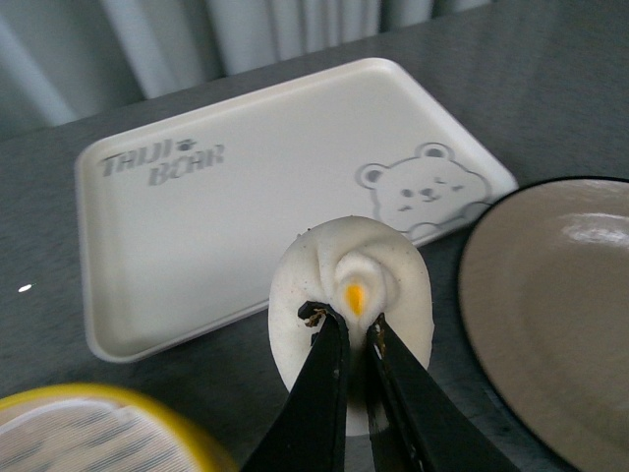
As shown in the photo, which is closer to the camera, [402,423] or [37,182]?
[402,423]

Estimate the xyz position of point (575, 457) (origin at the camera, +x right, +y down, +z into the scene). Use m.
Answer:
(0.137, 0.113, 0.204)

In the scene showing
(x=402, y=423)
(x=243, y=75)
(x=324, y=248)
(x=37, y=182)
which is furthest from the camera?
(x=243, y=75)

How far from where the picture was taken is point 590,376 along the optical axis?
0.254 metres

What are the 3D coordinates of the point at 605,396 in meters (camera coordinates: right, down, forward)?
(0.185, 0.098, 0.246)

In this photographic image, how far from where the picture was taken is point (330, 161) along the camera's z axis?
41.3 cm

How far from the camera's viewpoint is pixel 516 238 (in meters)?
0.295

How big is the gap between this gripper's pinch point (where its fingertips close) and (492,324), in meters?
0.194

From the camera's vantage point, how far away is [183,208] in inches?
14.95

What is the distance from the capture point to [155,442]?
0.228 m

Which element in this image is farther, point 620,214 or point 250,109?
point 250,109

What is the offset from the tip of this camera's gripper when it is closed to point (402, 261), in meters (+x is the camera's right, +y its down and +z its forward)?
(0.015, -0.016, 0.005)

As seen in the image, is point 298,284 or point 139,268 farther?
point 139,268

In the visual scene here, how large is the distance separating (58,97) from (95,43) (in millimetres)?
77

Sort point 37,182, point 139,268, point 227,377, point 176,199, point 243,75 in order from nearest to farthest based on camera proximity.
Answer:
point 227,377
point 139,268
point 176,199
point 37,182
point 243,75

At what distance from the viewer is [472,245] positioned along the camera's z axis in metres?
0.276

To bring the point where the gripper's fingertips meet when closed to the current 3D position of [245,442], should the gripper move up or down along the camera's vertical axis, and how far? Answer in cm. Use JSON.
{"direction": "down", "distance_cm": 10.9}

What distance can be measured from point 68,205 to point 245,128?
20.2 centimetres

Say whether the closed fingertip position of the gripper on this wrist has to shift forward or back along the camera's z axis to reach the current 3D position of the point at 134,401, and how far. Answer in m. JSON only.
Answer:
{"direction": "forward", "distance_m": 0.111}

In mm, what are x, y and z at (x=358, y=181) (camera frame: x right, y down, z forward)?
(44, -60, 393)

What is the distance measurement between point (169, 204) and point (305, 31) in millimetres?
298

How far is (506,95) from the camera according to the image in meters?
0.456

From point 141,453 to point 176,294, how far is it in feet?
0.407

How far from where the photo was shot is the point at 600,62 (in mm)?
484

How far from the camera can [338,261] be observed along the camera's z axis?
100 mm

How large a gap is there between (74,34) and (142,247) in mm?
272

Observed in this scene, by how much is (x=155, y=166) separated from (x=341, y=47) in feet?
1.017
